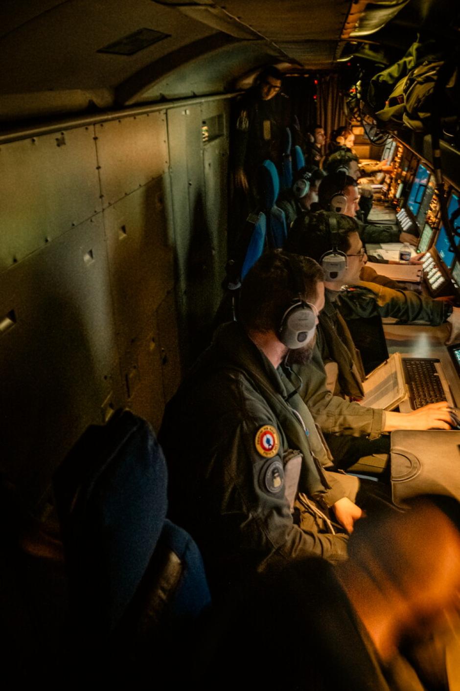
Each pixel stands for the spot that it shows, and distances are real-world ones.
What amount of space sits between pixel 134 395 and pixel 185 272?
4.55 ft

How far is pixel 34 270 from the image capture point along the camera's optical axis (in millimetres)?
1543

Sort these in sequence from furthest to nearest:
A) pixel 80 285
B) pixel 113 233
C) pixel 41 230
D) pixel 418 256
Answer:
1. pixel 418 256
2. pixel 113 233
3. pixel 80 285
4. pixel 41 230

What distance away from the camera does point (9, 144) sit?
1.35m

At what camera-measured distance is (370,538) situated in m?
1.99

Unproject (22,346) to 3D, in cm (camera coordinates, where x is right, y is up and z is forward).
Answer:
(-64, 0, 148)

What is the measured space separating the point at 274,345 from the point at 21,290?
0.93 m

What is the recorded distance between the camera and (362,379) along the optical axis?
2.79 m

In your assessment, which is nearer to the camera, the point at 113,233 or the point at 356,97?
the point at 113,233

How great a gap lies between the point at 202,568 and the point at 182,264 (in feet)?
9.53

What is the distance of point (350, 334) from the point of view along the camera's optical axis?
9.82 feet

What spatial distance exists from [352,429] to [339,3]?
66.5 inches

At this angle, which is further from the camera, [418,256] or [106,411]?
[418,256]

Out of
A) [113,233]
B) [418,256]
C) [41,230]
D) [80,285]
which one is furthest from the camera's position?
[418,256]

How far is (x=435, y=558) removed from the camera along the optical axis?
192 cm

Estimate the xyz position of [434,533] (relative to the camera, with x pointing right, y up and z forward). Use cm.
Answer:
(82, -76, 192)

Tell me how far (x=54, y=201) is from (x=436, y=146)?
5.67 ft

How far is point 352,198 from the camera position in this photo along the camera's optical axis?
453 centimetres

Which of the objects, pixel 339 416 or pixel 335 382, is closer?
pixel 339 416

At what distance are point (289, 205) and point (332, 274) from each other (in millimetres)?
2858

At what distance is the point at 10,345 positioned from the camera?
1417mm

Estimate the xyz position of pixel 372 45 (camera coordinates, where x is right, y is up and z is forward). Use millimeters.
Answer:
(1166, 2460, 3934)

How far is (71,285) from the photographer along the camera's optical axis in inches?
72.1
